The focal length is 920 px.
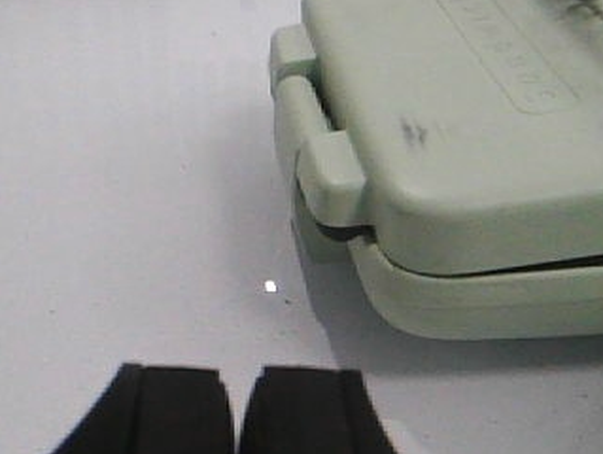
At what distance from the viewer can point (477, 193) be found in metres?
0.358

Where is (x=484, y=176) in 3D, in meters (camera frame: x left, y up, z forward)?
(-0.071, 0.019, 0.365)

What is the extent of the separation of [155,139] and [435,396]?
285mm

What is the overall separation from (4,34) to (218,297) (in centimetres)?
42.2

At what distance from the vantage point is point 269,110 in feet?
2.094

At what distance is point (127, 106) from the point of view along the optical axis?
0.644 m

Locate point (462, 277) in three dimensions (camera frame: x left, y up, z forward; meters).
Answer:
(-0.063, -0.020, 0.369)

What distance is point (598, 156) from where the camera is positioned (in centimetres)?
37.1

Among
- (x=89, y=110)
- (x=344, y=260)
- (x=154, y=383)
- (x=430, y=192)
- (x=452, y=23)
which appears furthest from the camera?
(x=89, y=110)

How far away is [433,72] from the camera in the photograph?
1.427 ft

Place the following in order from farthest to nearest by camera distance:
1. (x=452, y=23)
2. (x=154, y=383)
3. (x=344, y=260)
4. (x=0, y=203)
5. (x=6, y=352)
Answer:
(x=0, y=203)
(x=452, y=23)
(x=344, y=260)
(x=6, y=352)
(x=154, y=383)

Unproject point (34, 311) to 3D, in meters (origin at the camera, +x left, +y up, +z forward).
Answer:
(0.129, -0.041, 0.442)

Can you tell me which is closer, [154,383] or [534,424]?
[154,383]

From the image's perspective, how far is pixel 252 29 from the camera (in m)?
0.775

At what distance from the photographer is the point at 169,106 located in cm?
64.4

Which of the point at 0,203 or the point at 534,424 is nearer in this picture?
the point at 534,424

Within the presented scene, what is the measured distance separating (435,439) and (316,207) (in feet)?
0.349

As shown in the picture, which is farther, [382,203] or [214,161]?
[214,161]

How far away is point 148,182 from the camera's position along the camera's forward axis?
0.551 meters

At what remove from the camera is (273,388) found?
109mm

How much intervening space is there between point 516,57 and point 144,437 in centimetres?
37.5

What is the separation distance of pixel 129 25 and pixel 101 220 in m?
0.316

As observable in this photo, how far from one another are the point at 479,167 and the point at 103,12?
0.530 metres
